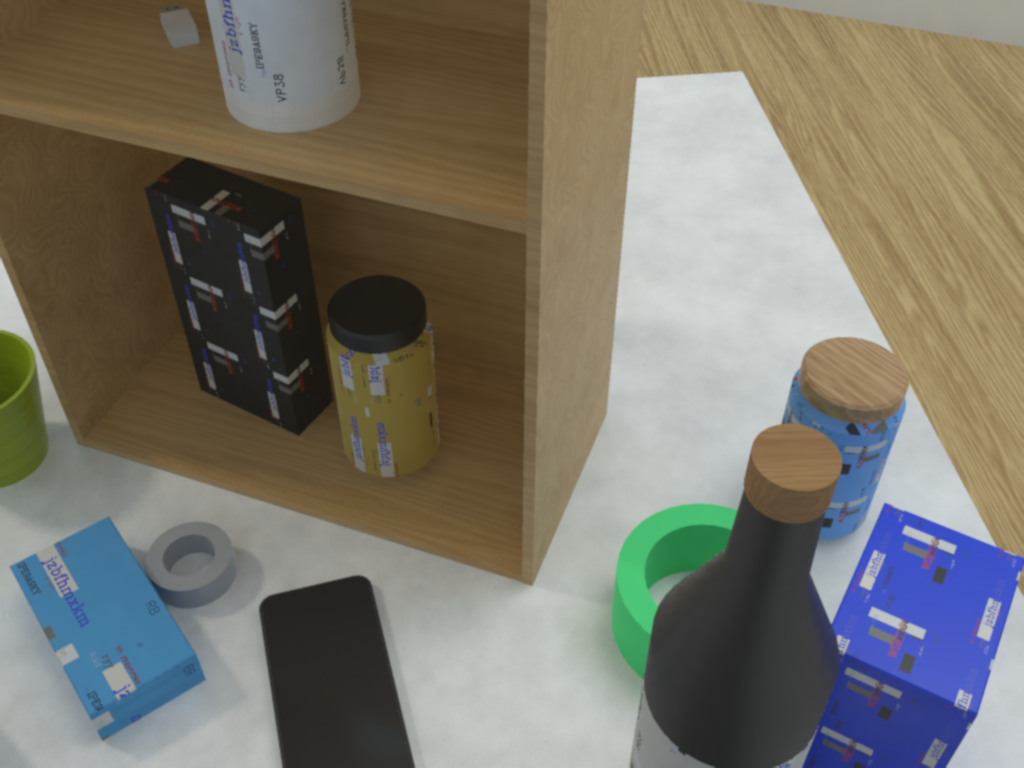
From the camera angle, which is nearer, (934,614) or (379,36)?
(934,614)

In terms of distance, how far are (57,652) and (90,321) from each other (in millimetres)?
228

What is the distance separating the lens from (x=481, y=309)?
77.2 centimetres

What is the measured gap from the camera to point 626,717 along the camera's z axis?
631 mm

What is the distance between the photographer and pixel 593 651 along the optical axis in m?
0.661

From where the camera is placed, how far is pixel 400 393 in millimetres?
688

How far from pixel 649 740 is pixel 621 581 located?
163mm

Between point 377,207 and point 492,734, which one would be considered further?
point 377,207

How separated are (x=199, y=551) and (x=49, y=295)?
0.187 meters

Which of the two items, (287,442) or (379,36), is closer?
(379,36)

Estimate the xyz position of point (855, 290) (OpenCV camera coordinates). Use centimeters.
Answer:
(27.7, -7.6, 89.6)

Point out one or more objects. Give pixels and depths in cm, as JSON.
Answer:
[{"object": "box", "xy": [108, 627], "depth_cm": 63.9}]

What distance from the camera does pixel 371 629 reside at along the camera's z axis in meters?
0.662

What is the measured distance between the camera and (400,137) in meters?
0.547

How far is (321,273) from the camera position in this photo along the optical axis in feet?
2.641

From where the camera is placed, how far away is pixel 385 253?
76.8 cm

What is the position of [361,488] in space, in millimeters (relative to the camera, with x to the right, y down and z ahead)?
(-100, 70, 740)

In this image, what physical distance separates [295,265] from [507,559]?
227 millimetres
